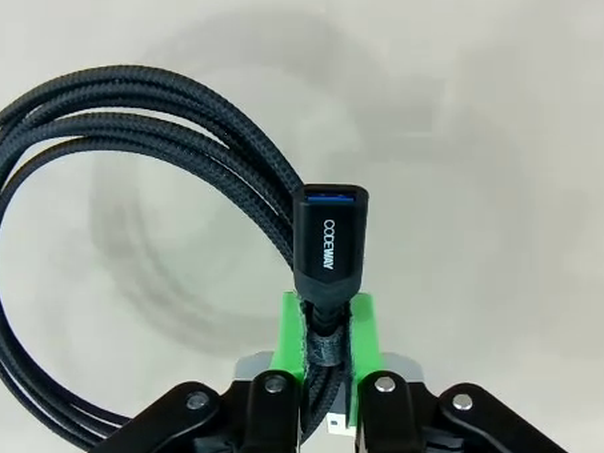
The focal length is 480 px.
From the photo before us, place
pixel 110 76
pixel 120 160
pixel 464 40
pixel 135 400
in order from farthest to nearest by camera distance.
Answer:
pixel 135 400 → pixel 120 160 → pixel 464 40 → pixel 110 76

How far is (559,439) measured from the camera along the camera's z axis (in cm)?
23.9

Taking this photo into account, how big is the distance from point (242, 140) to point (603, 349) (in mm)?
221

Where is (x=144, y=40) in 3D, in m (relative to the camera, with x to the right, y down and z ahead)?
(-0.071, -0.084, 0.198)

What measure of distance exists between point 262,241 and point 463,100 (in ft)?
0.360

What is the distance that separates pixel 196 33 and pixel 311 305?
13.2 centimetres

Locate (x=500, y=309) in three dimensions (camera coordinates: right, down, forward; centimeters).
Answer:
(9.7, 4.0, 22.0)

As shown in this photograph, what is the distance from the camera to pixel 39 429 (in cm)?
26.1

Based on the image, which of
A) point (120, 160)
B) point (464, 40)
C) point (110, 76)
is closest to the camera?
point (110, 76)

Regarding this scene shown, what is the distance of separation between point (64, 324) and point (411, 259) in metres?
0.185

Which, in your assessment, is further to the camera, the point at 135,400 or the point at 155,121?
the point at 135,400

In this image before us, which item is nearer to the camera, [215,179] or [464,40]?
[215,179]

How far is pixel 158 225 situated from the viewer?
21.9 centimetres

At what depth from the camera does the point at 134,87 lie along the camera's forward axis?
0.437ft

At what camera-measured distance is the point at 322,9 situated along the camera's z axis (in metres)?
0.191

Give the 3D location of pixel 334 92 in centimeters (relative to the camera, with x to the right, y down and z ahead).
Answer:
(1.4, -5.7, 20.0)

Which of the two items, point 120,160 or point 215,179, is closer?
point 215,179

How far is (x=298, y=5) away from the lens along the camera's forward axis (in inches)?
7.52

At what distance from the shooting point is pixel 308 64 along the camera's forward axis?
0.647ft

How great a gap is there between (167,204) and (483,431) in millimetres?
169

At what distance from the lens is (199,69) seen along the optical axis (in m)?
0.200

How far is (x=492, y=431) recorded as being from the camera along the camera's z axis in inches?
3.63
